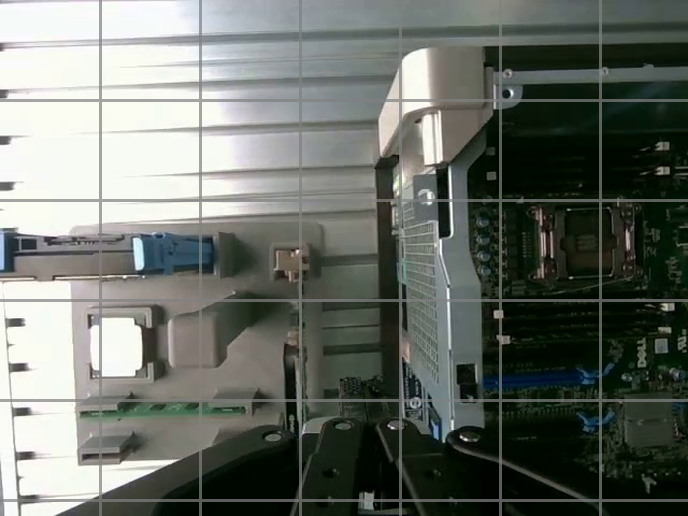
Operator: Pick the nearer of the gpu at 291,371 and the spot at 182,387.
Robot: gpu at 291,371
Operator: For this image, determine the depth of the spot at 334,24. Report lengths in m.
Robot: 0.365
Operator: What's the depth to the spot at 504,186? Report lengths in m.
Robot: 0.358
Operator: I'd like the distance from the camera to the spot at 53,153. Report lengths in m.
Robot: 0.367
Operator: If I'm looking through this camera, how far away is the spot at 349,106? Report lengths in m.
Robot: 0.370
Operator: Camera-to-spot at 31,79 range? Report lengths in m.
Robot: 0.364
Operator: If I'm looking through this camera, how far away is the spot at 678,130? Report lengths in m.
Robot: 0.358
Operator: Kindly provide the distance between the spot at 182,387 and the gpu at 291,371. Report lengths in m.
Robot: 0.132
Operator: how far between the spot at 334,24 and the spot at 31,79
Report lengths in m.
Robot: 0.268
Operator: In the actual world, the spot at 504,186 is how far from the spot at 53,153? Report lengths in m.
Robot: 0.393
